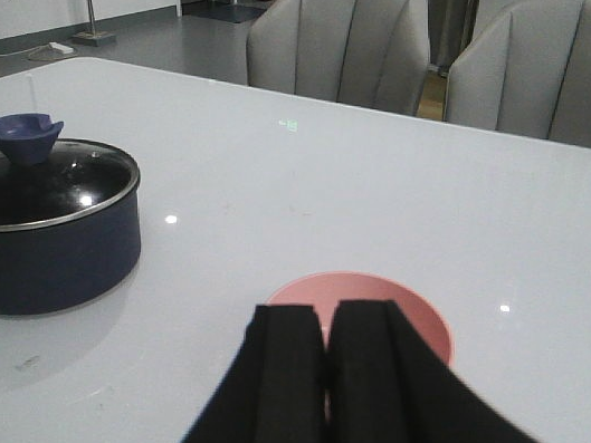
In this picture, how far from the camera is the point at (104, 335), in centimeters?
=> 44.9 centimeters
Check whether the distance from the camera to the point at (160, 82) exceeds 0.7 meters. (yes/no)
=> yes
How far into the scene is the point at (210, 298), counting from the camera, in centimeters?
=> 49.2 centimeters
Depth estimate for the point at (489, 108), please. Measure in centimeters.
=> 125.5 centimeters
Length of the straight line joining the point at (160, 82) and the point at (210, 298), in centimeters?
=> 65.2 centimeters
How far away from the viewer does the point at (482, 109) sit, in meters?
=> 1.250 meters
